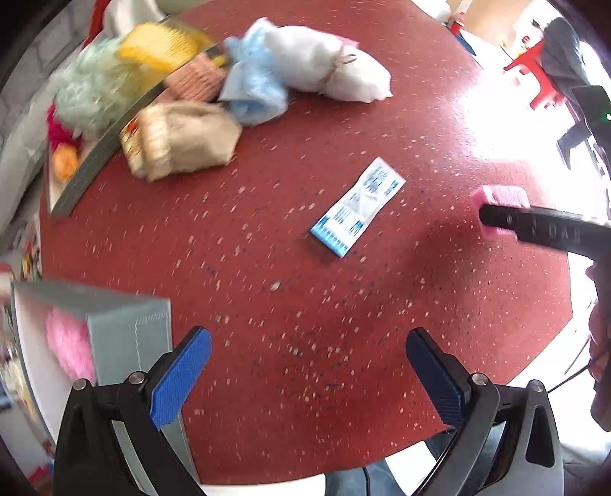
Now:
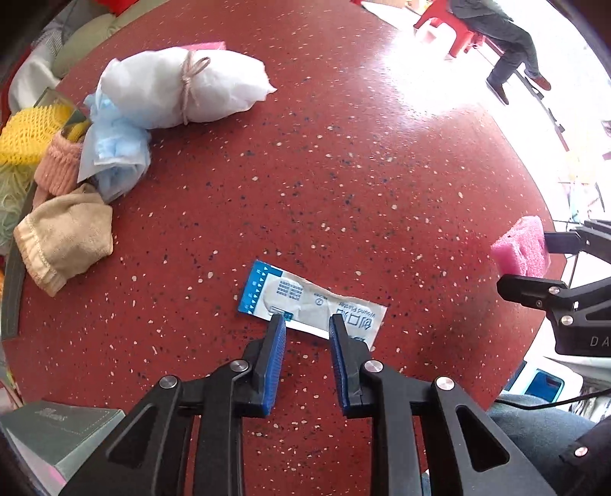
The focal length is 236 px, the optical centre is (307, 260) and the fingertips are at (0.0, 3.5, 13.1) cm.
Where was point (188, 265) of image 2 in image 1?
[295, 193]
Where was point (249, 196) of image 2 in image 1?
[356, 162]
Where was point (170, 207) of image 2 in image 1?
[291, 149]
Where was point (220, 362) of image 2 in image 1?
[293, 274]
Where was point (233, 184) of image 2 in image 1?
[347, 150]
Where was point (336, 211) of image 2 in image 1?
[413, 195]
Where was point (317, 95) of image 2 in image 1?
[418, 110]
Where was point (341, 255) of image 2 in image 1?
[409, 225]
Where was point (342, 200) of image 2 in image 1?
[419, 189]
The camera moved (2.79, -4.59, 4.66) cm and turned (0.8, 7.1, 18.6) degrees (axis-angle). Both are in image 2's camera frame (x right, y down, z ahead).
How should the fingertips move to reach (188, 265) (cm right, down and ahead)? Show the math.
Match in image 1: (295, 193)
Lens distortion: small
Corrected for the turn = (295, 193) rotated by (-0.8, -7.1, -18.6) degrees = (245, 207)
Disparity in y = 207 - 265 = -58 px
Pixels from centre = 207 - 260 = -53 px
Depth = (focal length × move down - pixels from centre × move ahead) / disparity = (236 × (-4.59) - (-53) × 4.66) / (-58) = (-1083.24 - (-246.98)) / (-58) = -836.26 / (-58) = 14.4 cm
Right of the camera ≈ -8.0 cm
Down from the camera ≈ 0.3 cm
Offset = (right, down, depth) - fingertips = (-8.0, 0.3, 14.4) - (0.0, 3.5, 13.1) = (-8.0, -3.2, 1.3) cm
Between the fingers? no
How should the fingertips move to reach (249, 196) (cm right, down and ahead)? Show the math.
Match in image 1: (356, 162)
Lens distortion: too large to triangulate
Depth ≈ 14.6 cm
Right of the camera ≈ -3.8 cm
Down from the camera ≈ -4.2 cm
Offset = (right, down, depth) - fingertips = (-3.8, -4.2, 14.6) - (0.0, 3.5, 13.1) = (-3.8, -7.7, 1.5) cm
Between the fingers? no
